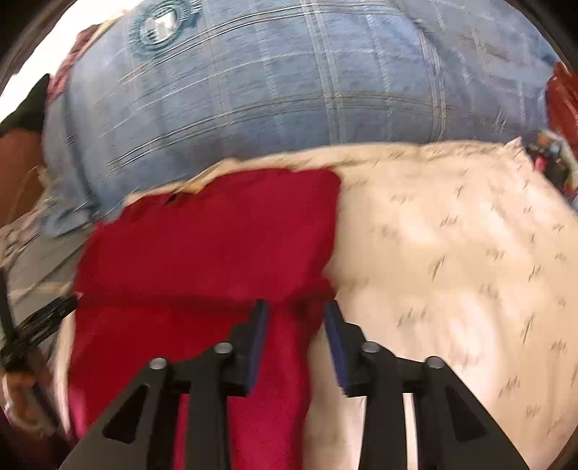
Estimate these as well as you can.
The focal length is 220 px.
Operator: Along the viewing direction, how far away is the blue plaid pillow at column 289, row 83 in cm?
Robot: 24
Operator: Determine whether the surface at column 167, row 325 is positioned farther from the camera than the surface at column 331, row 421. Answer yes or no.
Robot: Yes.
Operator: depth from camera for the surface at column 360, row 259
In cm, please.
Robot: 17
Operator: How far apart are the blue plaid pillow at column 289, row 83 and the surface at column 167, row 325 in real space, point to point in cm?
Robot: 32
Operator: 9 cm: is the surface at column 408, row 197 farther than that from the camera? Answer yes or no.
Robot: Yes.
